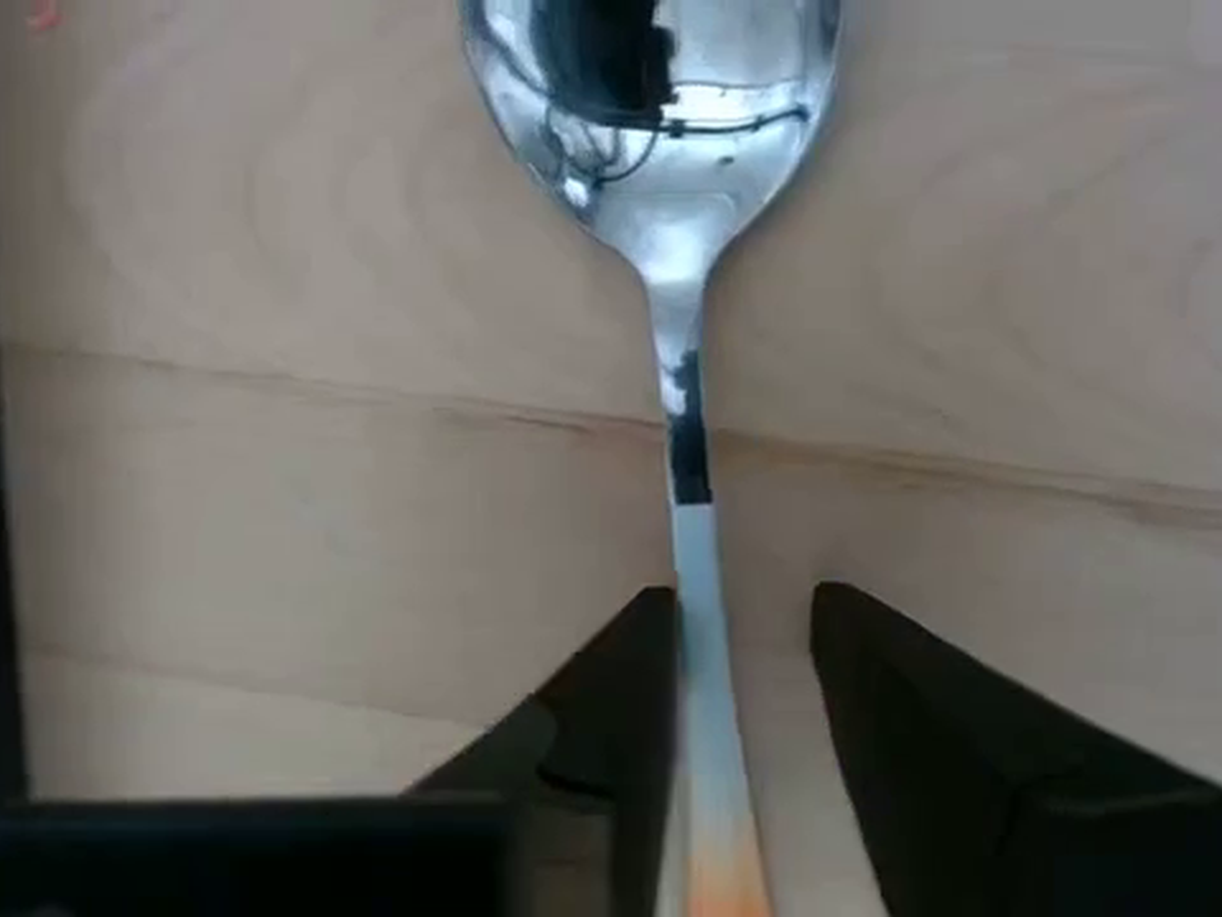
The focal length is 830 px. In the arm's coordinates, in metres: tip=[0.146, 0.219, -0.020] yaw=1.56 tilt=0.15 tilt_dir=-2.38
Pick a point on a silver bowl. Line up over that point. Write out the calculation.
Silver bowl: pixel (655, 92)
Where the gripper would land: (739, 610)
Error right in the picture ~ -0.010 m
Error up in the picture ~ 0.061 m
Picture right, in the arm's axes = (cos(yaw), sin(yaw)) = (cos(1.56), sin(1.56)) = (0.011, 1.000)
Picture up, in the arm's axes = (-sin(yaw), cos(yaw)) = (-1.000, 0.011)
Move = error right * picture right + error up * picture up = -0.010 * (0.011, 1.000) + 0.061 * (-1.000, 0.011) = (-0.061, -0.009) m
Target = tip + move = (0.146, 0.219) + (-0.061, -0.009) = (0.085, 0.210) m
Distance to move = sqrt((-0.061)**2 + (-0.009)**2) = 0.062 m
Already lined up (within 0.02 m)? 0.062 >= 0.02, so no
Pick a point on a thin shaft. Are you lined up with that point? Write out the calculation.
Thin shaft: pixel (691, 548)
Where the gripper would land: (739, 610)
Error right in the picture ~ -0.006 m
Error up in the picture ~ 0.012 m
Picture right, in the arm's axes = (cos(yaw), sin(yaw)) = (cos(1.56), sin(1.56)) = (0.011, 1.000)
Picture up, in the arm's axes = (-sin(yaw), cos(yaw)) = (-1.000, 0.011)
Move = error right * picture right + error up * picture up = -0.006 * (0.011, 1.000) + 0.012 * (-1.000, 0.011) = (-0.012, -0.006) m
Target = tip + move = (0.146, 0.219) + (-0.012, -0.006) = (0.134, 0.213) m
Distance to move = sqrt((-0.012)**2 + (-0.006)**2) = 0.013 m
Lined up (within 0.02 m)? 0.013 < 0.02, so yes
